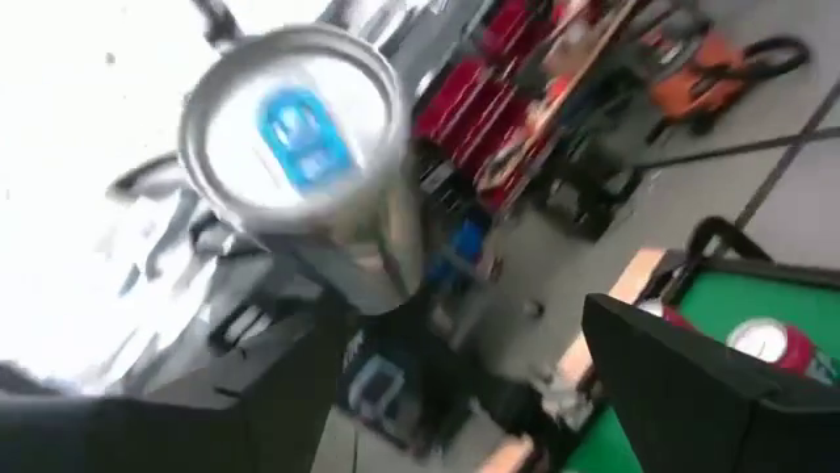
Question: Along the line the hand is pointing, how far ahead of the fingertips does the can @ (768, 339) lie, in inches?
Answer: Around 9.1 inches to go.

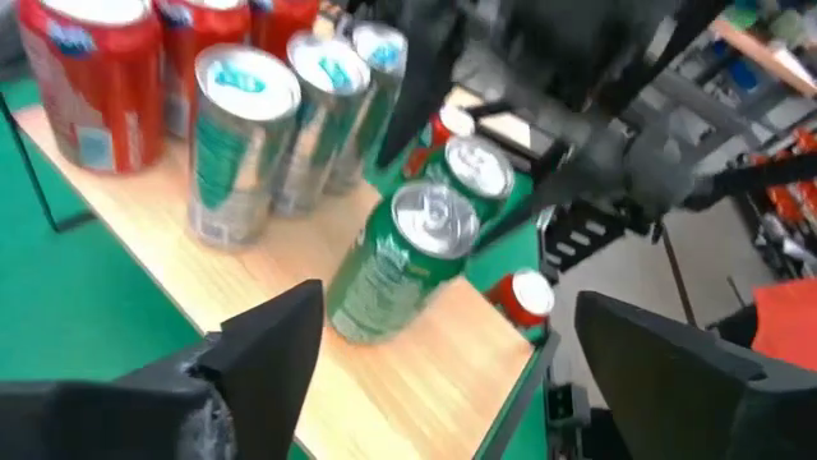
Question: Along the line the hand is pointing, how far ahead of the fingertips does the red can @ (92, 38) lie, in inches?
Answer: Around 5.3 inches to go.

